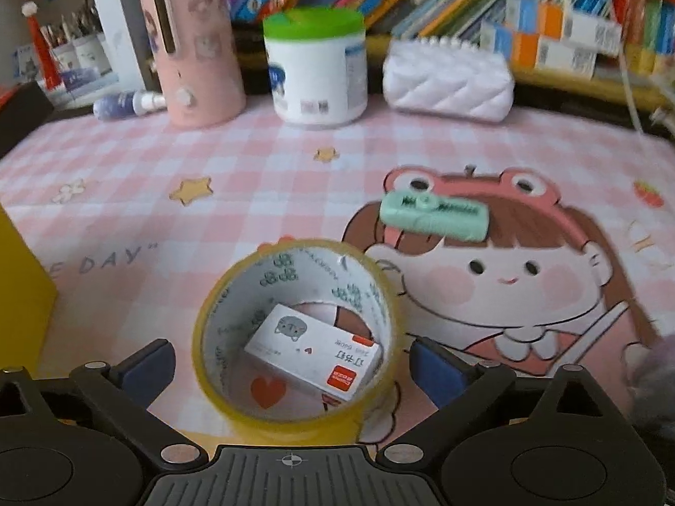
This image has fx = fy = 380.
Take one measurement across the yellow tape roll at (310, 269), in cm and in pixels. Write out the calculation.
True size: about 8.0 cm
Opposite edges: (192, 342), (402, 342)
Apparent size = 402 - 192 = 210 px
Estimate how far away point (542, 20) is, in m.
0.301
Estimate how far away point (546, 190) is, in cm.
24.7
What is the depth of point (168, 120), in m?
0.394
